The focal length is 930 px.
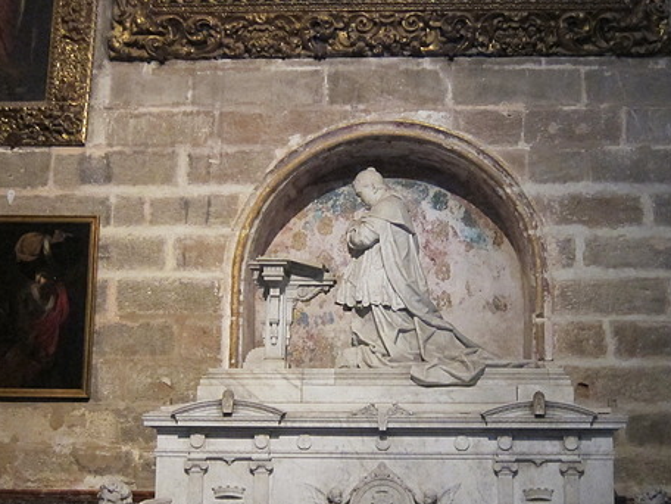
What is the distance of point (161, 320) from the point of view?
6.09 metres

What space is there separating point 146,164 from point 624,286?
10.6 ft

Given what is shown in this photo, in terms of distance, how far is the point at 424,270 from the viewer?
6.44 m

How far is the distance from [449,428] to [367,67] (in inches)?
105

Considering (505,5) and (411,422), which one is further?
(505,5)

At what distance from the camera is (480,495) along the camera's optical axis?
15.5ft

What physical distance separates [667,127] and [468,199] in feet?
4.63

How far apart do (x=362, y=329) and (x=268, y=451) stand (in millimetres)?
1188

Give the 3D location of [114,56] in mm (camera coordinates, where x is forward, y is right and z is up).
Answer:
(6488, -1491, 1313)

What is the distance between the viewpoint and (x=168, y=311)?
610 cm

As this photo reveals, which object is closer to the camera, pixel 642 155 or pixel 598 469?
pixel 598 469

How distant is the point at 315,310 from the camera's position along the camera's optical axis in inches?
255

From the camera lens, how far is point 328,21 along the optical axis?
6.36 meters

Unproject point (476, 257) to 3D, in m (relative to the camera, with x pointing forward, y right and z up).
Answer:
(6.46, 0.98, -0.04)

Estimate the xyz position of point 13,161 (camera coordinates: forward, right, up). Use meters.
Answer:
(6.42, -2.14, 0.60)

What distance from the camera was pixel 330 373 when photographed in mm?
5139

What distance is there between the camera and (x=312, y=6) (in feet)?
21.0

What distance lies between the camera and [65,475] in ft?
19.5

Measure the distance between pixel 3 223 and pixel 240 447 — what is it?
2.49m

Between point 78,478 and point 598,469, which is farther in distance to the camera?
point 78,478

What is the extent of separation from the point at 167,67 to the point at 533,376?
326 cm
